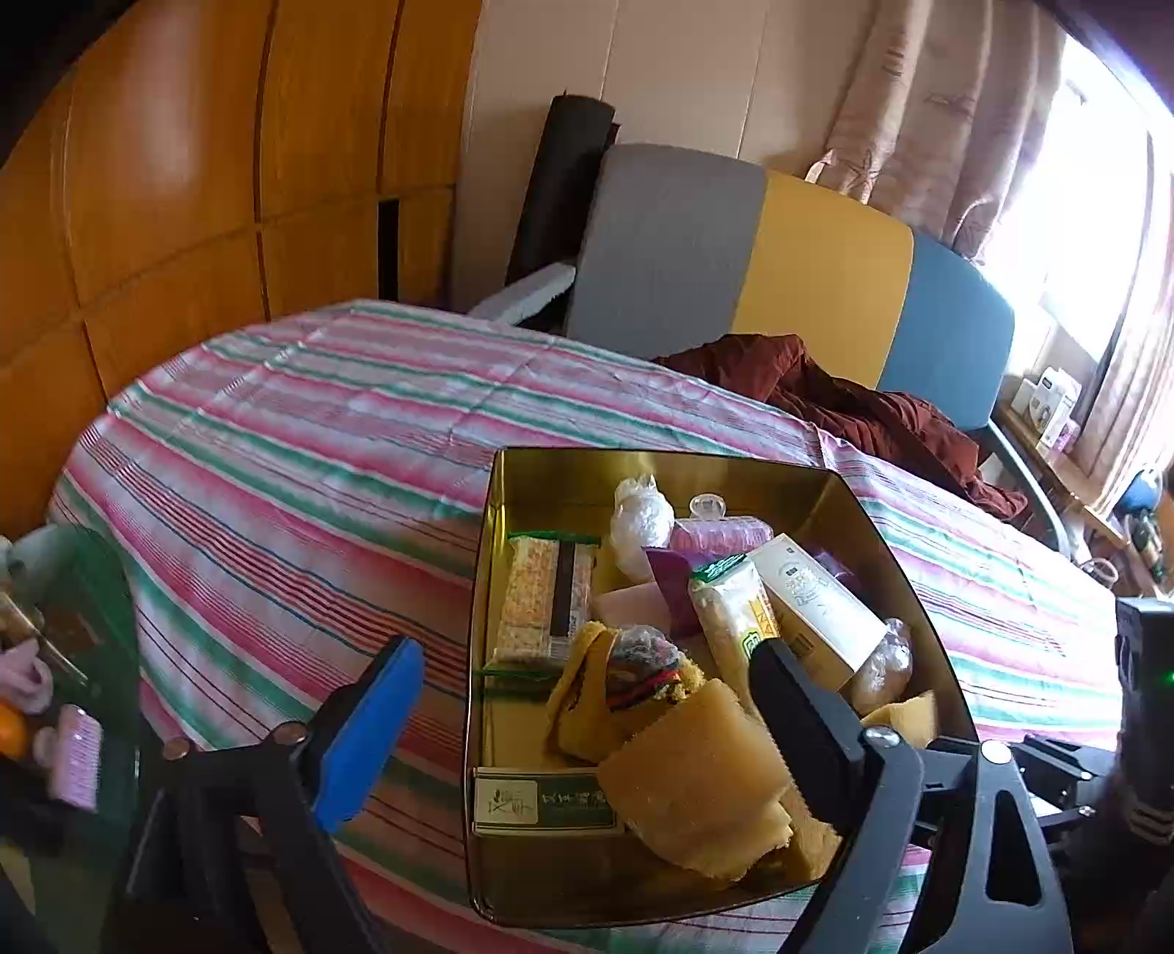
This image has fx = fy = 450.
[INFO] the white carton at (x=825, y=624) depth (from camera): 0.217 meters
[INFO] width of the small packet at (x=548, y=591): 0.049 meters
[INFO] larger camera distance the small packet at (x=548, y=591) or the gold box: the small packet
